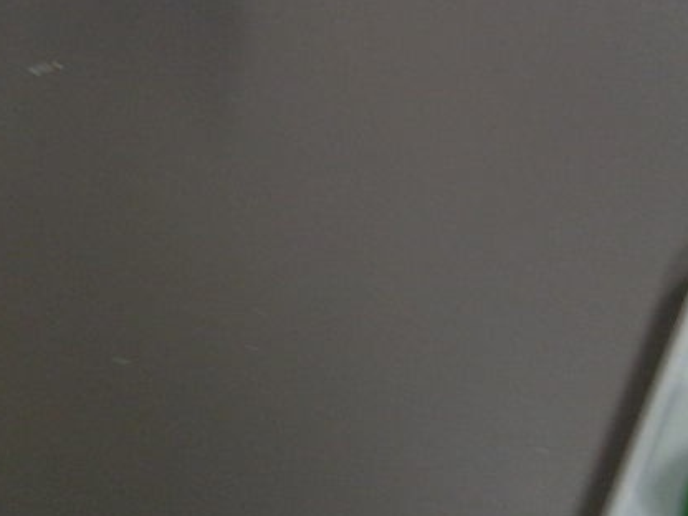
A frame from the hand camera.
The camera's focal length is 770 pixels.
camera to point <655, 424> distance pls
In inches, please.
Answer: around 13.4 inches
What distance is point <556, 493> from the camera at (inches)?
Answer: around 13.5 inches
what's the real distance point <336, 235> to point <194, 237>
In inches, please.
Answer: around 2.3 inches
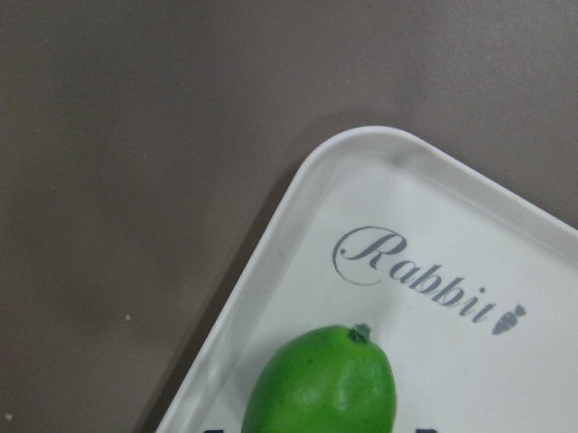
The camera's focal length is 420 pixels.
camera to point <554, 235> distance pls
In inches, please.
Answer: around 7.0 inches
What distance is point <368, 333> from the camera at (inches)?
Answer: around 6.9 inches
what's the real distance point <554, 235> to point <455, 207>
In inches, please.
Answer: around 1.7 inches
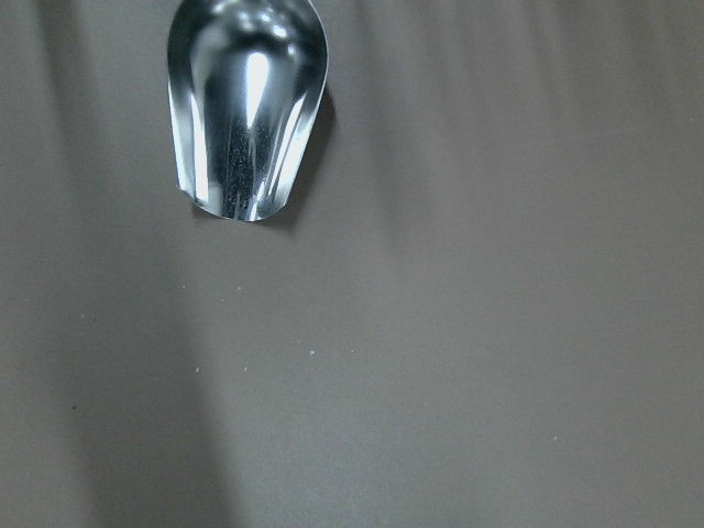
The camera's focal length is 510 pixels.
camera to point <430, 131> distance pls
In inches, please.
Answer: around 14.1 inches
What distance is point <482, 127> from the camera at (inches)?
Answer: around 14.2 inches
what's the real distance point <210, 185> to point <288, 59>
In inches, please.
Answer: around 3.7 inches
